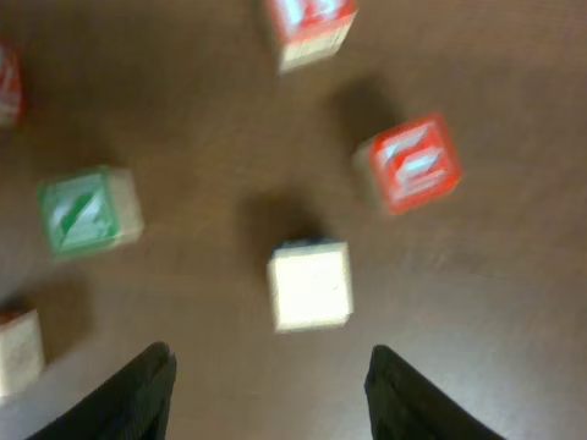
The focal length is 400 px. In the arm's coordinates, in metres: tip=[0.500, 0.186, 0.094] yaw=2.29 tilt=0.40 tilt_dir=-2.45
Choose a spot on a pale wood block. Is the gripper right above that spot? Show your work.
Pale wood block: at (308, 284)
Spot straight below the gripper: (265, 282)
Gap right in the picture: about 0.018 m
Gap up in the picture: about 0.005 m
Picture right, in the arm's axes = (cos(yaw), sin(yaw)) = (cos(2.29), sin(2.29)) = (-0.659, 0.752)
Picture up, in the arm's axes = (-sin(yaw), cos(yaw)) = (-0.752, -0.659)
Move = gap right * picture right + gap up * picture up = 0.018 * (-0.659, 0.752) + 0.005 * (-0.752, -0.659) = (-0.016, 0.010) m
Target = tip + move = (0.500, 0.186) + (-0.016, 0.010) = (0.484, 0.196) m
Distance to move = sqrt((-0.016)^2 + 0.010^2) = 0.019 m
Lined up (within 0.02 m)? 0.019 < 0.02, so yes
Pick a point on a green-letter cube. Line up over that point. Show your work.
Green-letter cube: at (89, 212)
Spot straight below the gripper: (265, 282)
Gap right in the picture: about -0.074 m
Gap up in the picture: about 0.034 m
Picture right, in the arm's axes = (cos(yaw), sin(yaw)) = (cos(2.29), sin(2.29)) = (-0.659, 0.752)
Picture up, in the arm's axes = (-sin(yaw), cos(yaw)) = (-0.752, -0.659)
Move = gap right * picture right + gap up * picture up = -0.074 * (-0.659, 0.752) + 0.034 * (-0.752, -0.659) = (0.023, -0.078) m
Target = tip + move = (0.500, 0.186) + (0.023, -0.078) = (0.523, 0.108) m
Distance to move = sqrt(0.023^2 + (-0.078)^2) = 0.081 m
Lined up before the move (within 0.02 m)? 0.081 >= 0.02, so no
